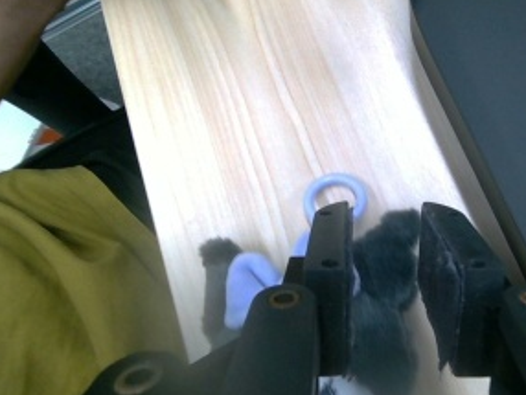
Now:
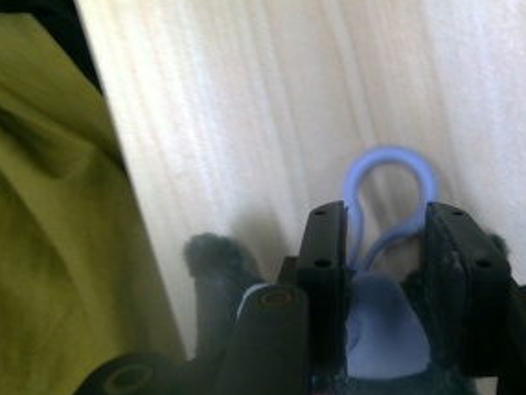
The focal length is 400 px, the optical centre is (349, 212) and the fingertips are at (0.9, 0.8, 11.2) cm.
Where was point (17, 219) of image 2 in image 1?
[53, 304]
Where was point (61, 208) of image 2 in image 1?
[92, 284]
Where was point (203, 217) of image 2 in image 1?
[205, 235]
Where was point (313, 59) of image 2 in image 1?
[279, 133]
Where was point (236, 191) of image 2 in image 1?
[228, 216]
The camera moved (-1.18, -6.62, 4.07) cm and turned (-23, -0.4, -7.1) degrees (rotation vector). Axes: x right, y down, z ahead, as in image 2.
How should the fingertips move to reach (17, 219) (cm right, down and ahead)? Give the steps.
In image 1: (53, 304)
Lens distortion: small
Without the rotation = (53, 304) rotated by (23, 0.4, 7.1) degrees = (56, 104)
Shift in y = 104 - 219 = -115 px
Pixels from centre = 104 - 212 = -108 px
Depth = (focal length * move down - pixels from centre * move ahead) / shift = (400 * (-6.62) - (-108) * 4.07) / (-115) = (-2648 - (-439.56)) / (-115) = -2208.44 / (-115) = 19.2 cm
Right of the camera: about -16.1 cm
Down from the camera: about 0.4 cm
Offset = (right, down, depth) - fingertips = (-16.1, 0.4, 19.2) - (0.9, 0.8, 11.2) = (-17.0, -0.4, 8.0) cm
Between the fingers? no
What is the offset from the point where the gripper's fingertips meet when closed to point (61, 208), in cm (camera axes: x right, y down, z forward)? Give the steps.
In image 1: (92, 284)
Lens distortion: small
Without the rotation = (92, 284) rotated by (23, 0.4, 7.1) degrees = (93, 88)
Shift in y = 88 - 208 = -120 px
Pixels from centre = 88 - 212 = -124 px
Depth = (focal length * move down - pixels from centre * move ahead) / shift = (400 * (-6.62) - (-124) * 4.07) / (-120) = (-2648 - (-504.68)) / (-120) = -2143.32 / (-120) = 17.9 cm
Right of the camera: about -13.1 cm
Down from the camera: about -0.2 cm
Offset = (right, down, depth) - fingertips = (-13.1, -0.2, 17.9) - (0.9, 0.8, 11.2) = (-14.0, -1.0, 6.7) cm
Between the fingers? no
